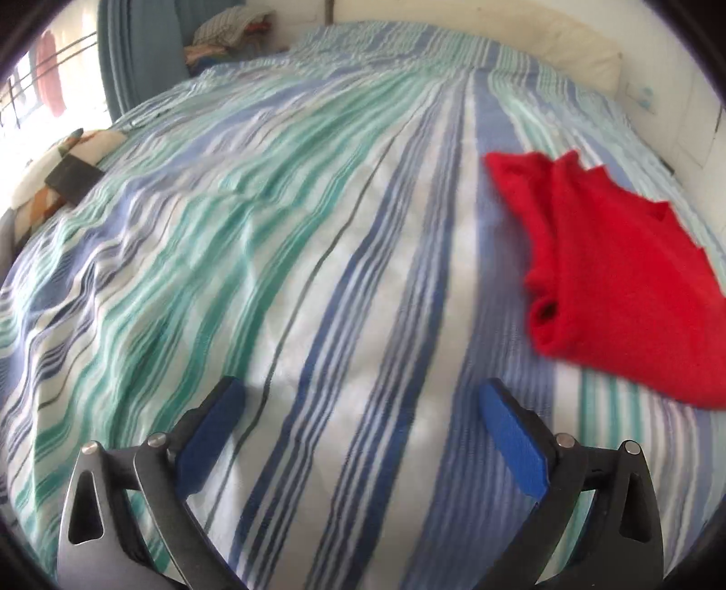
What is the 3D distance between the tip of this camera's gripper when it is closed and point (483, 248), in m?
0.094

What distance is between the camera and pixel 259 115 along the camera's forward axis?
27.4 cm

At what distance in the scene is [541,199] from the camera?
6.16 inches

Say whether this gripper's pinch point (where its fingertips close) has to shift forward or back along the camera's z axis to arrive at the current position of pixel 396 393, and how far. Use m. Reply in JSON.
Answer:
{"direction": "back", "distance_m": 0.034}

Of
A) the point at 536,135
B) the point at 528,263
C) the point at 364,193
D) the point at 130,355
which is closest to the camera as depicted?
the point at 130,355

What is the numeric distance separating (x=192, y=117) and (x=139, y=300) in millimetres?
379

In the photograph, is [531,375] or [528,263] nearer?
[531,375]

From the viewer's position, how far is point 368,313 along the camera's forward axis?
0.116m

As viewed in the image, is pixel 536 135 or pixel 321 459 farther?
pixel 536 135

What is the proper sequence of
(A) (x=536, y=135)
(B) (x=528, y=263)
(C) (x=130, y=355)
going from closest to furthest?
(C) (x=130, y=355) < (B) (x=528, y=263) < (A) (x=536, y=135)

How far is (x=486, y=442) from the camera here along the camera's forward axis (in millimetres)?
86

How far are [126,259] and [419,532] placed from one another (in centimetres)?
21.6

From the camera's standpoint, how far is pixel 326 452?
0.083m

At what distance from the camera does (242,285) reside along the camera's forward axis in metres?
0.122

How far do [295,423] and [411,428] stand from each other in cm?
4.1

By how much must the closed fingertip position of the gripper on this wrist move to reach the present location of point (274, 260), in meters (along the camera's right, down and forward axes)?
(-0.041, -0.054, 0.001)

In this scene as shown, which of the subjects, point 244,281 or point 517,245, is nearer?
point 244,281

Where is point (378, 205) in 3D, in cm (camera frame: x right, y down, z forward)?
(1.1, -5.5, 15.8)

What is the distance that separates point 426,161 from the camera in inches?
7.58

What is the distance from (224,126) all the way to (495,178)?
0.995 feet

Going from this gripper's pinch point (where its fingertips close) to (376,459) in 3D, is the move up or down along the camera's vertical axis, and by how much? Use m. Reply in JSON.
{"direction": "down", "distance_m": 0.019}

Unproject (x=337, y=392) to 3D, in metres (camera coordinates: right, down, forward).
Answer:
(-0.008, 0.034, 0.096)

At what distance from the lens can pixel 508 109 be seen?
1.111 ft

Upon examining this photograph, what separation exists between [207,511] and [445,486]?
0.278ft

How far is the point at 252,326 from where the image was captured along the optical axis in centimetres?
11.0

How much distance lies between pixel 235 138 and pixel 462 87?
467mm

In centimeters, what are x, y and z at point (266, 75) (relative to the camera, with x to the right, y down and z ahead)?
(-23.2, -55.8, 50.4)
